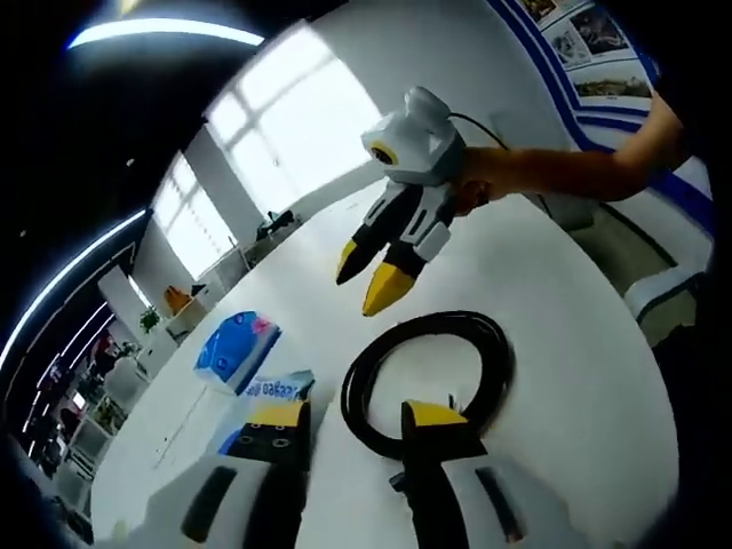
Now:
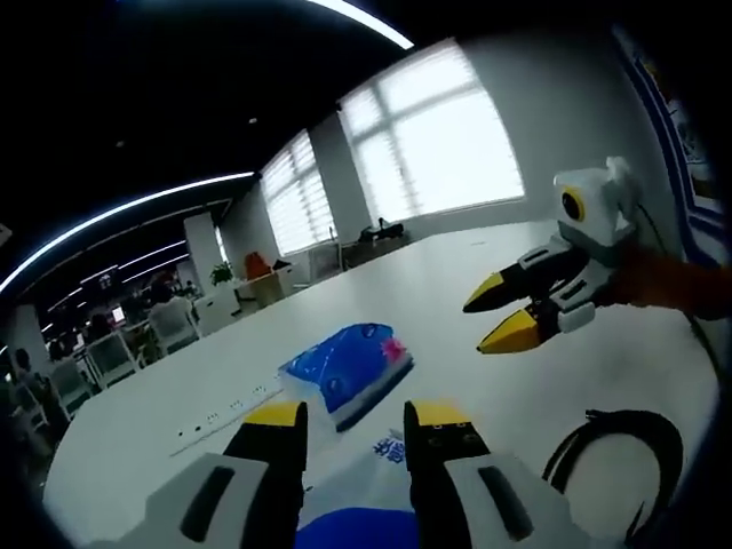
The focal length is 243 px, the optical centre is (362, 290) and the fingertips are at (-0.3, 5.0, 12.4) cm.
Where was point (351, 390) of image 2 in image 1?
[235, 363]
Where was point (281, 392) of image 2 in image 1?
[207, 387]
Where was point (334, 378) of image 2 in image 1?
[219, 358]
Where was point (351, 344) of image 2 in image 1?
[228, 332]
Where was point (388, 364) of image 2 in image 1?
[259, 337]
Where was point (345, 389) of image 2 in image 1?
[230, 363]
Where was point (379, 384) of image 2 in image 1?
[255, 353]
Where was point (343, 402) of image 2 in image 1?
[232, 372]
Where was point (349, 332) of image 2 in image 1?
[225, 324]
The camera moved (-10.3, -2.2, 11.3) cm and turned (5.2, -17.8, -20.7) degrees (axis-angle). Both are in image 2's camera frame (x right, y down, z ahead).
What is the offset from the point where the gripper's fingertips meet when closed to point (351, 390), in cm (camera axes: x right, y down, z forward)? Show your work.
In image 1: (235, 363)
Lens distortion: too large to triangulate
Estimated depth ≈ 23.2 cm
Right of the camera ≈ -1.1 cm
Down from the camera ≈ 10.2 cm
Offset = (right, down, depth) − fingertips = (-1.1, 10.2, 23.2) − (-0.3, 5.0, 12.4) = (-0.8, 5.2, 10.8) cm
Between the fingers? no
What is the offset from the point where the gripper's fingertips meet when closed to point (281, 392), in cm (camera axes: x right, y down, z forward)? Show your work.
In image 1: (207, 387)
Lens distortion: too large to triangulate
Estimated depth ≈ 30.9 cm
Right of the camera ≈ -11.4 cm
Down from the camera ≈ 14.5 cm
Offset = (right, down, depth) − fingertips = (-11.4, 14.5, 30.9) − (-0.3, 5.0, 12.4) = (-11.1, 9.5, 18.5) cm
Between the fingers? no
